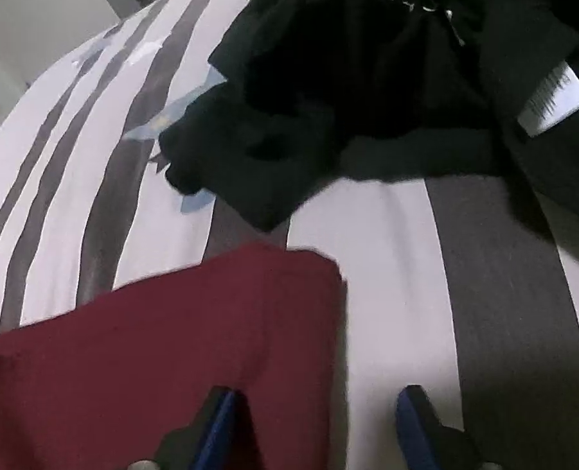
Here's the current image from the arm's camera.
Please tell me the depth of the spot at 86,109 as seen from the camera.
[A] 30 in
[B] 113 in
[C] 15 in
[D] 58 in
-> [C]
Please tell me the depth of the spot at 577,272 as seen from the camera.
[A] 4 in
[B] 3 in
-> [A]
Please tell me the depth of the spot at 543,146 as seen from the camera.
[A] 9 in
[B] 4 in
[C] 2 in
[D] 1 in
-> [B]
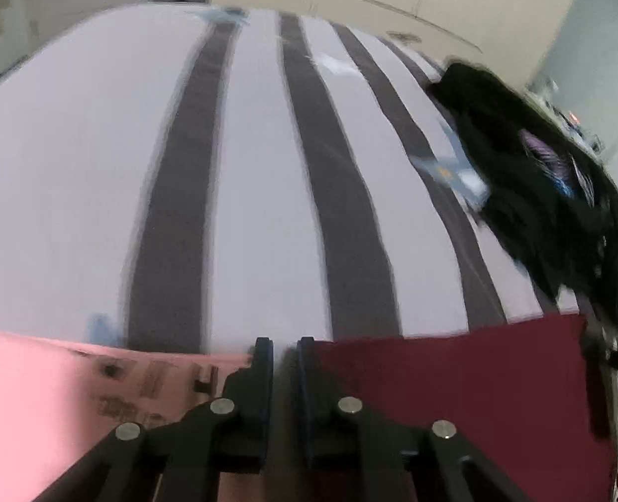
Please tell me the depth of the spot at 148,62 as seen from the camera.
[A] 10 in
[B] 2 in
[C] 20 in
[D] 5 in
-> [A]
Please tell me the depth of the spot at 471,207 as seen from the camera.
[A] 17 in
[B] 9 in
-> [B]
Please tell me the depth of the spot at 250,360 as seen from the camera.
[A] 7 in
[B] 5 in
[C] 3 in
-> [B]
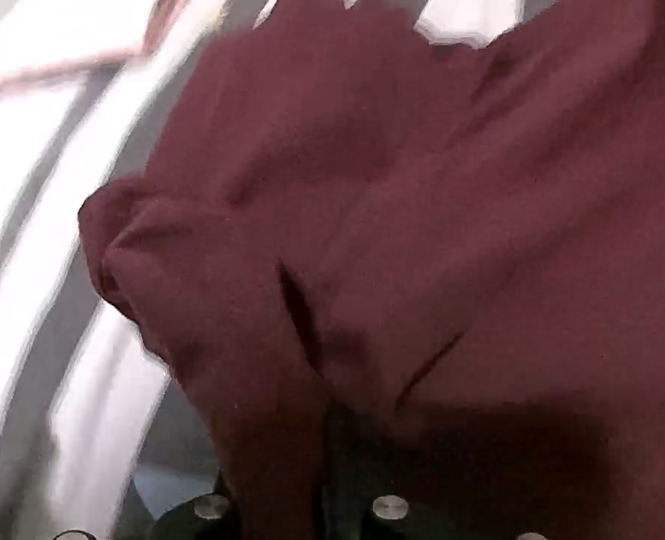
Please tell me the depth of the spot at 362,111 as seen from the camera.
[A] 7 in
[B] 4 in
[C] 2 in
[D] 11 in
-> [A]
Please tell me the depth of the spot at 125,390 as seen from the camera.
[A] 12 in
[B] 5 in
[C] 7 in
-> [C]
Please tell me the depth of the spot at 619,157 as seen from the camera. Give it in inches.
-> 6 in
